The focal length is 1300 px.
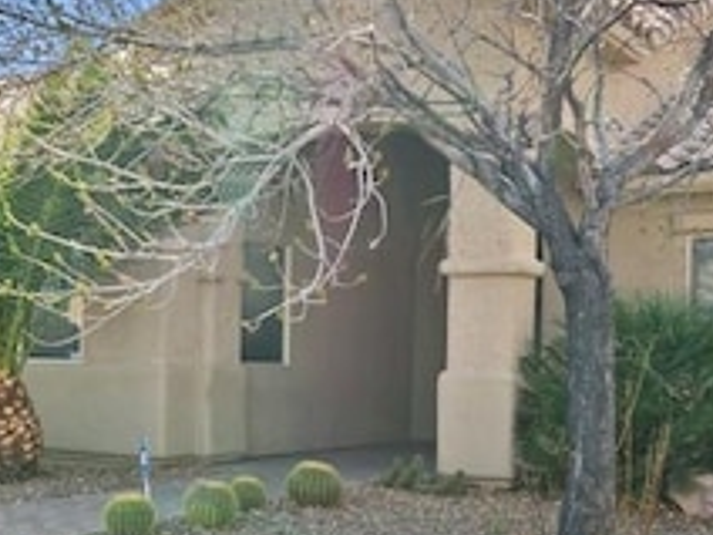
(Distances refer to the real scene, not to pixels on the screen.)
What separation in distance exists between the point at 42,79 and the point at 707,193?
6.91 metres

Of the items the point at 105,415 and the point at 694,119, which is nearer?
the point at 694,119

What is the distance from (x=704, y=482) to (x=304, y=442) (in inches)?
225

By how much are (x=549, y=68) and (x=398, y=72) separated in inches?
53.1

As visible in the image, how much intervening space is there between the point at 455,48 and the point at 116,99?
2222mm

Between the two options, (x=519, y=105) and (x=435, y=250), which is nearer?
(x=519, y=105)

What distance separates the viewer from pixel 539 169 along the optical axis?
779cm

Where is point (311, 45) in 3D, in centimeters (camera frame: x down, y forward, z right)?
(-133, 789, -28)

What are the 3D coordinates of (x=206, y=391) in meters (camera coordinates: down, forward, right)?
(1.31, 13.53, -1.58)

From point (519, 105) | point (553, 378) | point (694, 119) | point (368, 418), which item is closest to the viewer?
point (694, 119)

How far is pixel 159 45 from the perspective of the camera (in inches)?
313

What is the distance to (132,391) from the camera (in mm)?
13315

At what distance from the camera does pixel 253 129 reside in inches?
329

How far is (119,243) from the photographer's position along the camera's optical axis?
1055 centimetres

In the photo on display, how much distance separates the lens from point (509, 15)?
30.5ft

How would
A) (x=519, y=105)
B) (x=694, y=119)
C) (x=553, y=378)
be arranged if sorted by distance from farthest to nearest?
(x=553, y=378)
(x=519, y=105)
(x=694, y=119)

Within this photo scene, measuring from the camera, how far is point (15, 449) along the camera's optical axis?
1188cm

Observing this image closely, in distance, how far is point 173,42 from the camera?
26.2 ft

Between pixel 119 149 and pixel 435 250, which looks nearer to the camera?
pixel 119 149

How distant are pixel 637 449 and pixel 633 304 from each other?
127cm

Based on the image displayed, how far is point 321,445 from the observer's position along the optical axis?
614 inches

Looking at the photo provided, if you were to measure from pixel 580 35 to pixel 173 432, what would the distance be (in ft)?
23.1

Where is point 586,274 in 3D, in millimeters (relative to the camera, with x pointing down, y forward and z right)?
(45, 7728, 1324)
